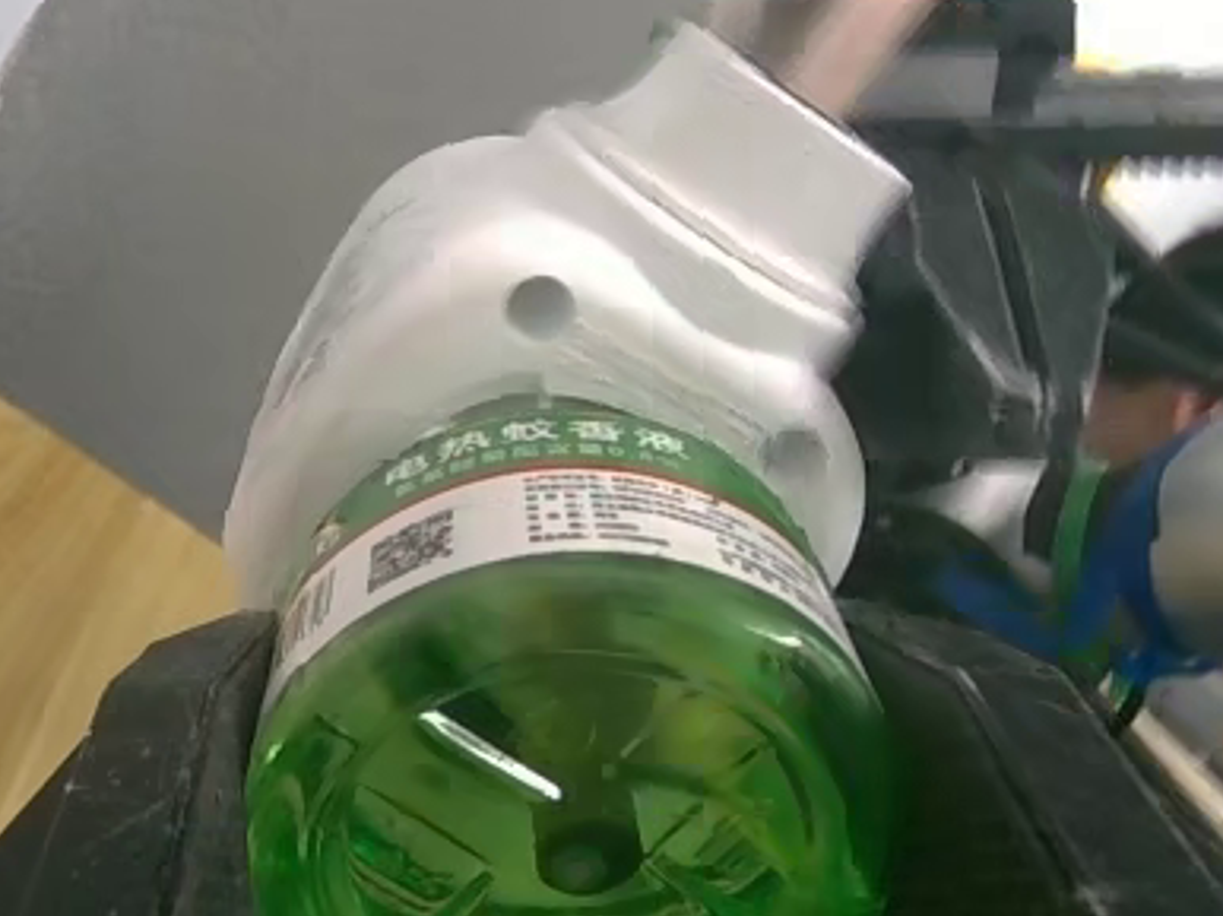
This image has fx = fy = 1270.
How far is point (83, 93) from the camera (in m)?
0.678
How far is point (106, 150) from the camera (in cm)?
70.0
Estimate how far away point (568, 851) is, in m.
0.083
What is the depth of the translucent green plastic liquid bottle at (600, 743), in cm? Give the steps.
True span ≈ 3.9 cm
Endpoints: (271, 703), (887, 778)
Apparent span = √((887 - 271)² + (778 - 703)²) = 621 px
Distance = focal length × true span / apparent span = 1270 × 3.9 / 621 = 8.0 cm
